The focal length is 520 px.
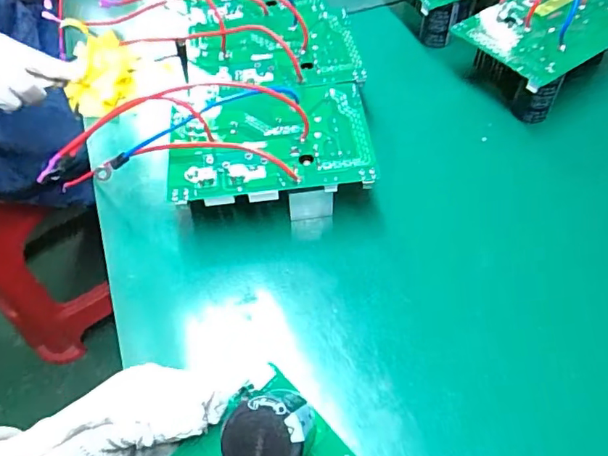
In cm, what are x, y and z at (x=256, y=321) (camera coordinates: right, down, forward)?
(-3.5, 6.9, 38.1)

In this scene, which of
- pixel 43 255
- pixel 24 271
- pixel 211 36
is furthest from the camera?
pixel 43 255

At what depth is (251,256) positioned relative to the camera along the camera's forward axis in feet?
1.36

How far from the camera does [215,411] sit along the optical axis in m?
0.26

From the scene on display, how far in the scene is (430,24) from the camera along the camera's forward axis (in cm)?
54.2

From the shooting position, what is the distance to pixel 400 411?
33.9 cm

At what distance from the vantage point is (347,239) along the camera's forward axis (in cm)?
42.5

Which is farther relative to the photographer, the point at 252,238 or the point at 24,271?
the point at 24,271

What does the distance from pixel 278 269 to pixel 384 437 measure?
14.6 cm

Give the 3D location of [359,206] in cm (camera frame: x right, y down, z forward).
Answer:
(4.8, -1.8, 44.5)

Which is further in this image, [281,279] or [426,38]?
[426,38]

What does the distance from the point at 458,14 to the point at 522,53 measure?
0.09 metres

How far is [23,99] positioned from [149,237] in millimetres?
213

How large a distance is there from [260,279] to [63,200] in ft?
1.68

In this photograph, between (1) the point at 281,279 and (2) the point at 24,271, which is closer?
(1) the point at 281,279

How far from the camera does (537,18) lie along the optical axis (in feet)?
1.64

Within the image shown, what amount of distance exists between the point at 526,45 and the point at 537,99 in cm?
5.8

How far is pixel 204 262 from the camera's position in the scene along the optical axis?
0.41 meters

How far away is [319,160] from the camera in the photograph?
0.40m

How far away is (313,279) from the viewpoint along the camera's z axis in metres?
0.40

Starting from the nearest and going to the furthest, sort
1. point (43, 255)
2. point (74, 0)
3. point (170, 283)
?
point (170, 283)
point (74, 0)
point (43, 255)

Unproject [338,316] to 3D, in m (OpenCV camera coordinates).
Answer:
(0.025, 0.065, 0.381)

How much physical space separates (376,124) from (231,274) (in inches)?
8.78
